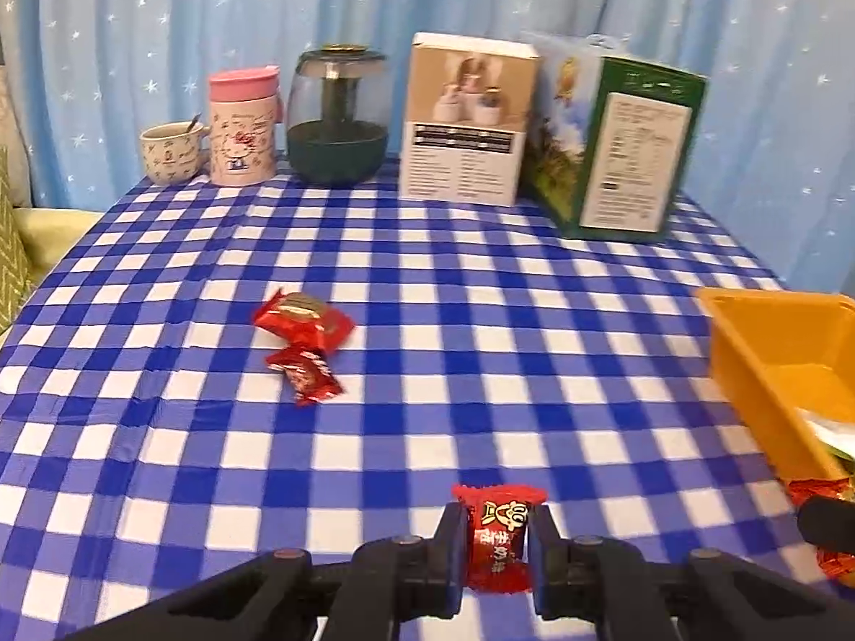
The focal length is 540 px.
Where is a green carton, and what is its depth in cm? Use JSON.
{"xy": [613, 119], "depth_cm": 47.2}
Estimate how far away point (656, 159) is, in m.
0.511
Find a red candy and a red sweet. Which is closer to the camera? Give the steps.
Red candy: pixel (500, 509), depth ~ 14.8 cm
Red sweet: pixel (304, 320), depth ~ 35.2 cm
Depths: 14.8 < 35.2
Closer: red candy
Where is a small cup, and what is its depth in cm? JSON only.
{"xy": [176, 154], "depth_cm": 52.4}
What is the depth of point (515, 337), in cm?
41.1
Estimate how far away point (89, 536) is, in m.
0.223
